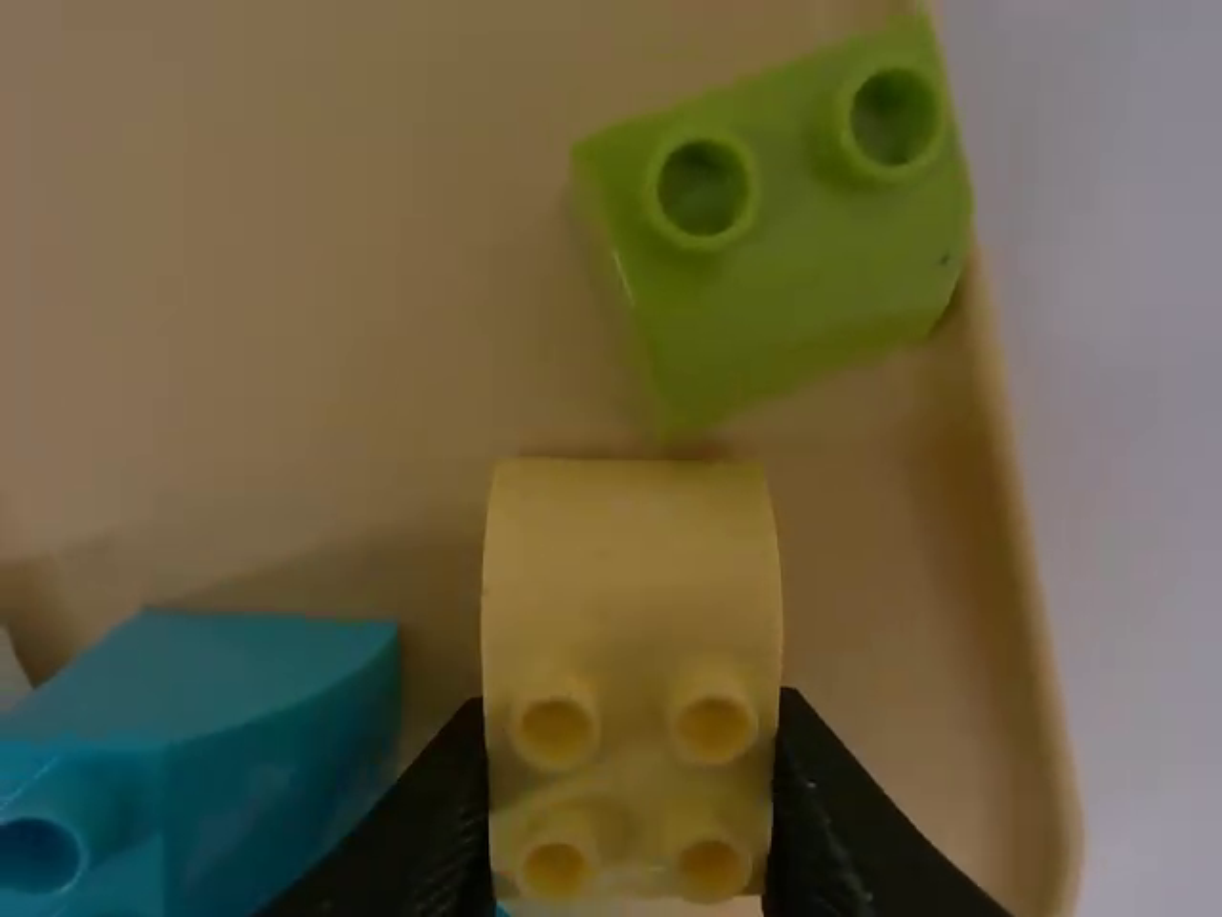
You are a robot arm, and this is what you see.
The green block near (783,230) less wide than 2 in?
Yes.
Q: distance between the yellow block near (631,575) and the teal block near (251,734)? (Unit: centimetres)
It comes to 4 cm.
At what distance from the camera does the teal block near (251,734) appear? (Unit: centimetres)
Maybe 7 cm.
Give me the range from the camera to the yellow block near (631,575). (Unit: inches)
Somewhere near 3 in.
